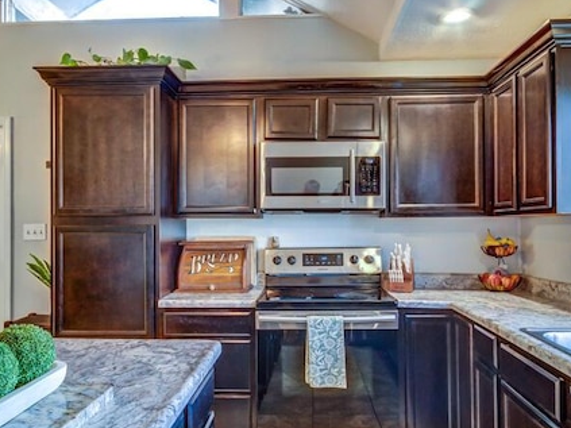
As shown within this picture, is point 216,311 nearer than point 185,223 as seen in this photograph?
Yes

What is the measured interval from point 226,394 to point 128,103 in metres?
1.71

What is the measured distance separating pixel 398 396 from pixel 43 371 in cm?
194

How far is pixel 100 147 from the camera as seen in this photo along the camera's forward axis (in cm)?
252

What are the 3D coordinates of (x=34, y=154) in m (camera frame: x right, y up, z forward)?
(-1.78, 0.42, 3.16)

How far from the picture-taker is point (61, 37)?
125 inches

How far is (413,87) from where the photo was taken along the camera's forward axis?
2.69m

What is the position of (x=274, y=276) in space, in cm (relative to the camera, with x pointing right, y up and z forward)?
(-7, -41, 292)

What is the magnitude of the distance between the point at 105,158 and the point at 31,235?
110cm

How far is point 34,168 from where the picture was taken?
316 cm

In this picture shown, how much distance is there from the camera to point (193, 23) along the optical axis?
3129mm

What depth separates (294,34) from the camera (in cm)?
308

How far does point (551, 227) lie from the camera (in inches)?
98.1

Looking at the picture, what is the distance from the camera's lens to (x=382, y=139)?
2717 millimetres

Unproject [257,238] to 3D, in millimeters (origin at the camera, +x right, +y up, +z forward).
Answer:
(-192, -166, 3033)

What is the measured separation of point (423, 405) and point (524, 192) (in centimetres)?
126

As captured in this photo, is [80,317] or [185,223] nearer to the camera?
[80,317]

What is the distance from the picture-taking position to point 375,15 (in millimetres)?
2664

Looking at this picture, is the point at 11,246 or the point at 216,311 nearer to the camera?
the point at 216,311

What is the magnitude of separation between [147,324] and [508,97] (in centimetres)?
236

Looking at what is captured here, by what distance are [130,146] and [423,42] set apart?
72.9 inches
